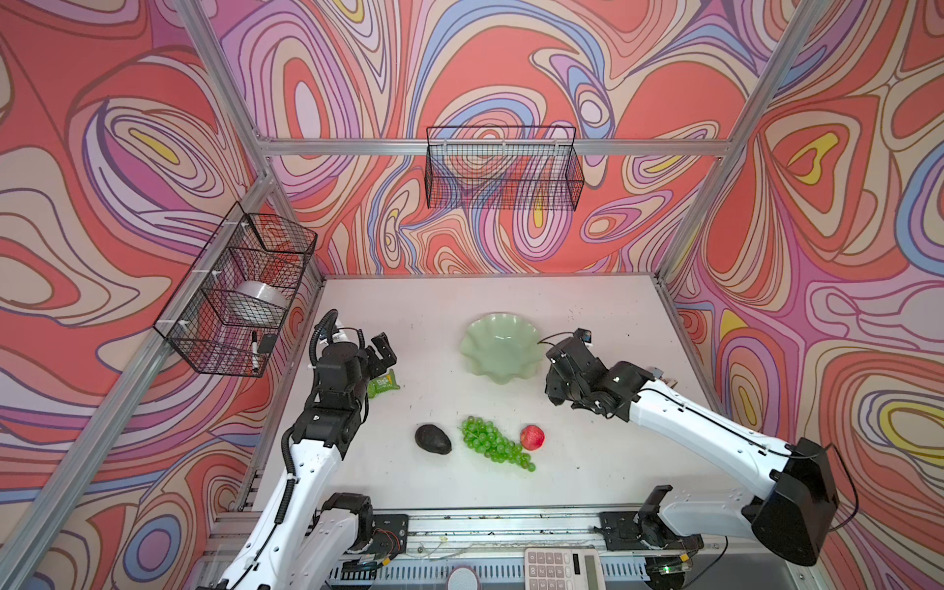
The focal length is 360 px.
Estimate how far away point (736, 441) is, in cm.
45.7
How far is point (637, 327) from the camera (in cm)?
111.5
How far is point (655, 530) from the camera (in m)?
0.654
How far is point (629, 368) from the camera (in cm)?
57.5
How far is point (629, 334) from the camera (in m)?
1.094
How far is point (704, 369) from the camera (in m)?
1.069
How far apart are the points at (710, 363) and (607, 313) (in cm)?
31.2
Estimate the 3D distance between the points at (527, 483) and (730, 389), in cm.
60.7
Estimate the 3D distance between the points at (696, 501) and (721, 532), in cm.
4.9
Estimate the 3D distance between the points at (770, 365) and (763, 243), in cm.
28.3
